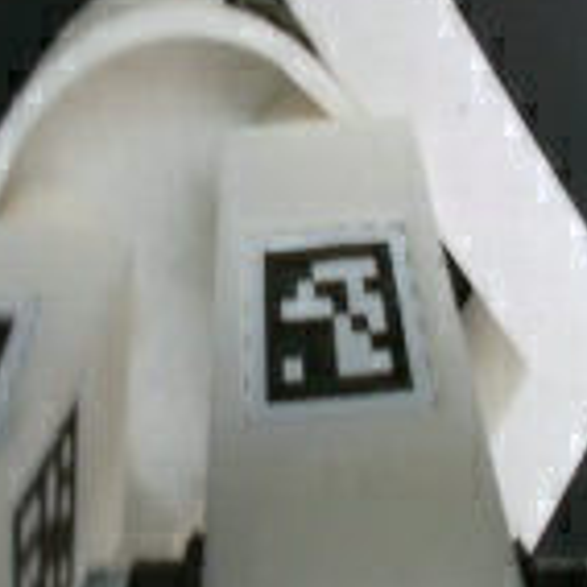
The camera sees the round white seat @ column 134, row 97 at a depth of fourteen centimetres.
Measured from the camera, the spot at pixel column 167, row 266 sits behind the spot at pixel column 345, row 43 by three centimetres.
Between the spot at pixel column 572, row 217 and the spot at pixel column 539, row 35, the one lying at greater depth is the spot at pixel column 539, row 35.
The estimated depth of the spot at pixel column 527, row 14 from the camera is sixteen centimetres.
